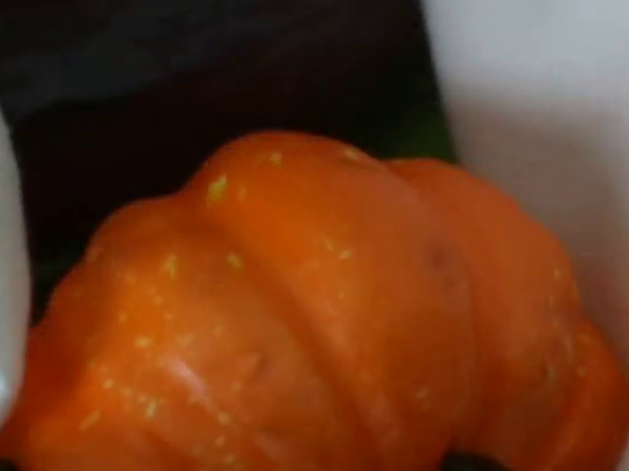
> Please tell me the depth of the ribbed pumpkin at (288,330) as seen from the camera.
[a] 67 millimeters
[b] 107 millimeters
b
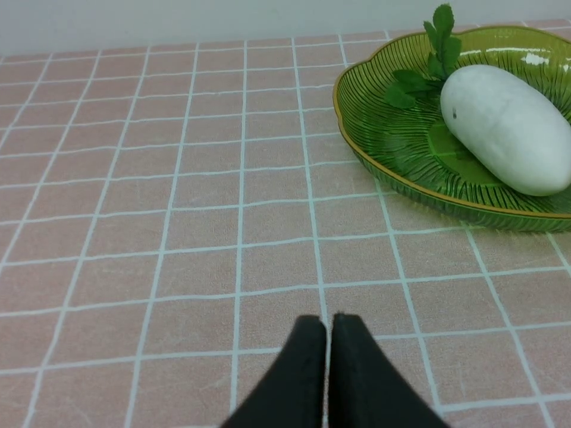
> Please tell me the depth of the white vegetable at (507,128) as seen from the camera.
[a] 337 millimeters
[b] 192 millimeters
a
